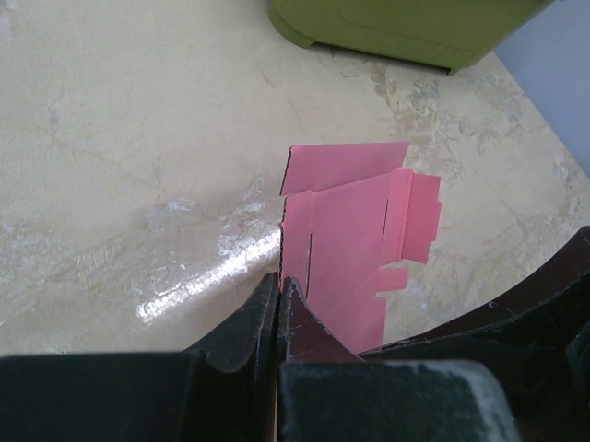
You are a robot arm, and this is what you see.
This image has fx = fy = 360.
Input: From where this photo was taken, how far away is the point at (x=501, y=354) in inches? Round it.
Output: 6 inches
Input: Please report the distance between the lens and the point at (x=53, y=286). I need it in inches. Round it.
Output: 11 inches
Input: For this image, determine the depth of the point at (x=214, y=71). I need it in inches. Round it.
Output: 16 inches
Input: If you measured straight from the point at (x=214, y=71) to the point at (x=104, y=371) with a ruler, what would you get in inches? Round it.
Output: 16 inches
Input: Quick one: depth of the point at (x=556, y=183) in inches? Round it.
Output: 22 inches
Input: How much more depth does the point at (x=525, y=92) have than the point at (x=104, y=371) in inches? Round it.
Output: 25 inches
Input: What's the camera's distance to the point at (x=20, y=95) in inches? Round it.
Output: 12 inches
